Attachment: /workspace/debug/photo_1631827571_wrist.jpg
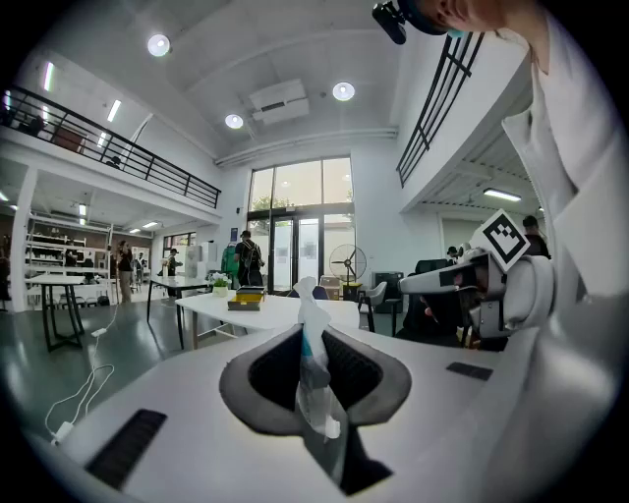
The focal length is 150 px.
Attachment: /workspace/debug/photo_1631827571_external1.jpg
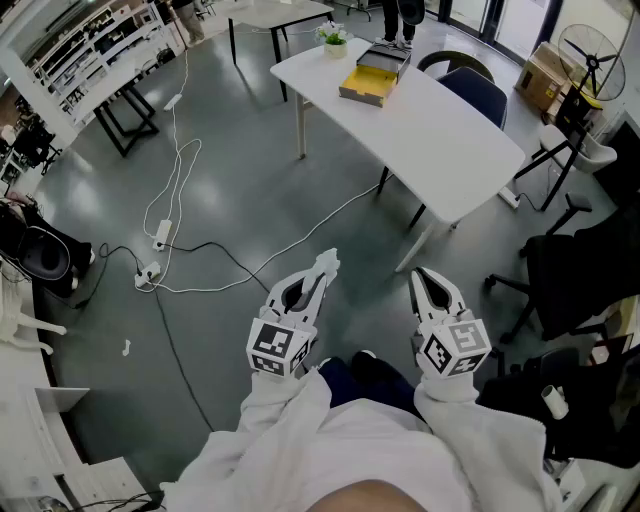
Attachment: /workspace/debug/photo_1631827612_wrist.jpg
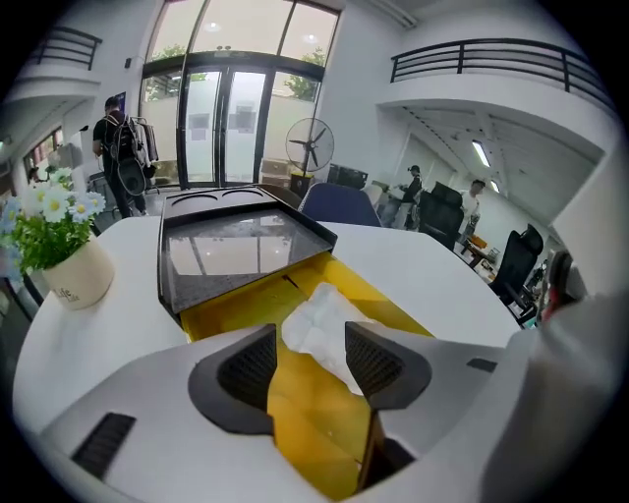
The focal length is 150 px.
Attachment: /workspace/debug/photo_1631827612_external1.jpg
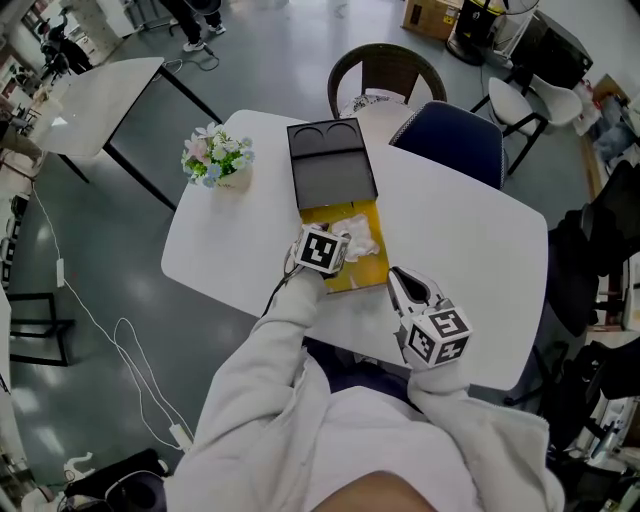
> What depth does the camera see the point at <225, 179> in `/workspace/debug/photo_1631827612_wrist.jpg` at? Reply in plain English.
Estimated at 256 cm.
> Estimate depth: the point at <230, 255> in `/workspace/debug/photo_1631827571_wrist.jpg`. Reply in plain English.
It's about 347 cm away.
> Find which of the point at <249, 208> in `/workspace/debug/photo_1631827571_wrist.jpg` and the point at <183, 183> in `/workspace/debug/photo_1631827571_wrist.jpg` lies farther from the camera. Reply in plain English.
That would be the point at <249, 208> in `/workspace/debug/photo_1631827571_wrist.jpg`.
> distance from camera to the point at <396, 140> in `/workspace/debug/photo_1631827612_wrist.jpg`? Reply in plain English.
Looks like 270 cm.
